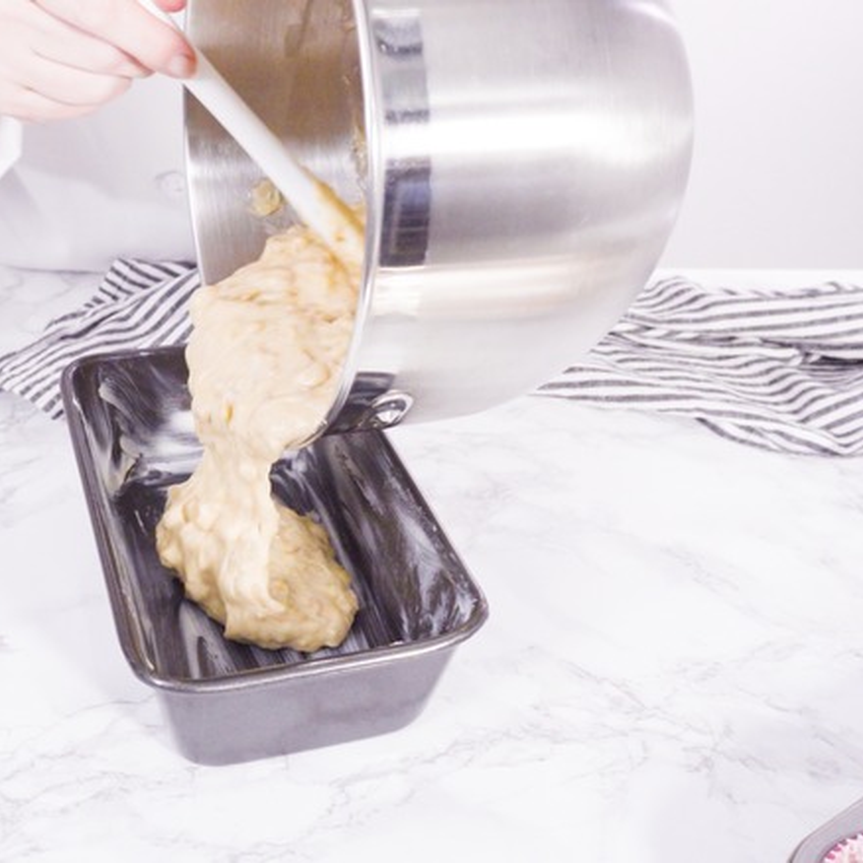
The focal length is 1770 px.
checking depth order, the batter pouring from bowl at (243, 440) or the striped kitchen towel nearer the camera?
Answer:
The batter pouring from bowl
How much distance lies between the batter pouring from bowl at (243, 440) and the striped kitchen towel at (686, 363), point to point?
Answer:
Around 37.8 centimetres
